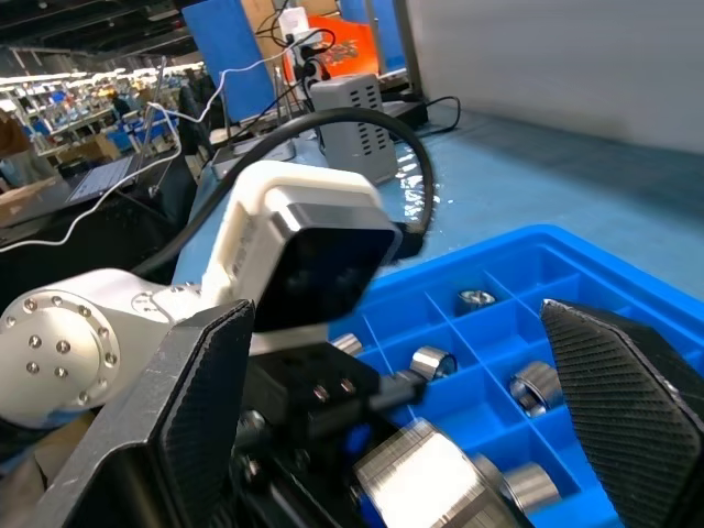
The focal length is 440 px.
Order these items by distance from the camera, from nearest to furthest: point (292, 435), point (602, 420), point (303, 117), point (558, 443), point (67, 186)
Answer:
1. point (602, 420)
2. point (292, 435)
3. point (303, 117)
4. point (558, 443)
5. point (67, 186)

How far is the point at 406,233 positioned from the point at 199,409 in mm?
108

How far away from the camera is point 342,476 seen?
12.9 cm

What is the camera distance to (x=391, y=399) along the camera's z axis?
0.479ft

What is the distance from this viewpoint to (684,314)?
0.24 m

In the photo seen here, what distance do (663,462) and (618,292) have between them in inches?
9.94

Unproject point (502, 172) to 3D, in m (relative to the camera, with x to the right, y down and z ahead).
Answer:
(0.225, -0.133, 0.627)

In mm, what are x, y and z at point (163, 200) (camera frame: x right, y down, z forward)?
(-339, -118, 804)

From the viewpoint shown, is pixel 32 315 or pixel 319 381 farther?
pixel 32 315

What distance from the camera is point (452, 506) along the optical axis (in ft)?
0.37

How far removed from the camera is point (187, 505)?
0.06m

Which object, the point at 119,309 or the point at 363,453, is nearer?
the point at 363,453

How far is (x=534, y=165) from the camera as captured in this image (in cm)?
61.7

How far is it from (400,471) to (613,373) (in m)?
0.07

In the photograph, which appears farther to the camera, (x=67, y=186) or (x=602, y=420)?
(x=67, y=186)

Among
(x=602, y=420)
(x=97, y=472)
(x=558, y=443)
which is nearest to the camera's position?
(x=97, y=472)

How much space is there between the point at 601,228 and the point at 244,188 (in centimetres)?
42.0

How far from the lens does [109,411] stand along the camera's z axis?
63 millimetres

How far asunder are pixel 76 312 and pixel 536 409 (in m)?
0.24

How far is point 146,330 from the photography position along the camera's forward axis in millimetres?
182

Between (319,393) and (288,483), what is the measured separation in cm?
2.6

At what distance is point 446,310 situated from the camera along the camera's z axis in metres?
0.35

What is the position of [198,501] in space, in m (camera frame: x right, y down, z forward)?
(-0.023, 0.037, 0.067)
